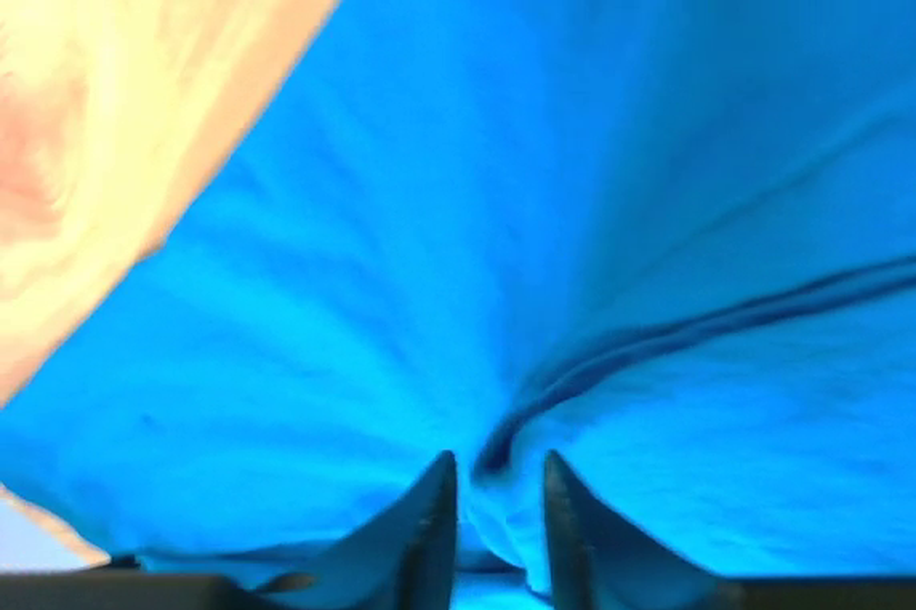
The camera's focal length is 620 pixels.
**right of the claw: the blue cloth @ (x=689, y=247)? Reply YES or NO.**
YES.

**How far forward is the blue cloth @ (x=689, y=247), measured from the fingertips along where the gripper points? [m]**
0.014

